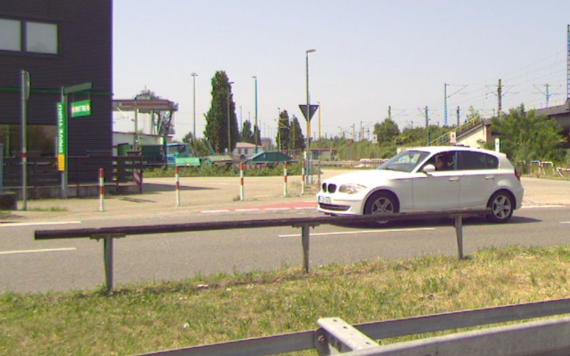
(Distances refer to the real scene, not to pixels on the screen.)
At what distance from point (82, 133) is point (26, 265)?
18.7 metres

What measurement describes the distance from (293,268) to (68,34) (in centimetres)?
2125

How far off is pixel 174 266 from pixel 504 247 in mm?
3895

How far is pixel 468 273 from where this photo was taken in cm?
730

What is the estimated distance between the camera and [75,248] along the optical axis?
971cm

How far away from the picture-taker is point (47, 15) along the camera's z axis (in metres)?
26.2

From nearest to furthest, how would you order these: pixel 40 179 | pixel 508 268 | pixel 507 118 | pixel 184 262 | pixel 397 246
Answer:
pixel 508 268 < pixel 184 262 < pixel 397 246 < pixel 40 179 < pixel 507 118

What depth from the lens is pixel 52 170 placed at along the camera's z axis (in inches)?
923

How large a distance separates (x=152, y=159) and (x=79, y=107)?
1413 inches

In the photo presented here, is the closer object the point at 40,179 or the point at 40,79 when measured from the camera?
the point at 40,179

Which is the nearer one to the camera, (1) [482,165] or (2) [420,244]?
(2) [420,244]

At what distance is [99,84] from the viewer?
2713 centimetres

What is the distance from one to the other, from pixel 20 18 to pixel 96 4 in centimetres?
261

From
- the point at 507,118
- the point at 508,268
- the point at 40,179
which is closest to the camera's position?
the point at 508,268

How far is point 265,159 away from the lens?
5602 cm

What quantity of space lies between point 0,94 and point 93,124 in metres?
3.19

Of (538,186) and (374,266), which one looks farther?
(538,186)

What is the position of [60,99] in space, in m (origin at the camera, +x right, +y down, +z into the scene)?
(-6.75, -2.34, 23.10)

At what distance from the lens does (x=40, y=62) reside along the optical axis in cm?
2600

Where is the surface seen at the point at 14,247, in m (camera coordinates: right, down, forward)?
(-3.43, 0.85, 9.92)

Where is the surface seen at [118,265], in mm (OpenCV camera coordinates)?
(-1857, 955, 8644)

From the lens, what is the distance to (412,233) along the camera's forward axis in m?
11.1

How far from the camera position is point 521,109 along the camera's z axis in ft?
201
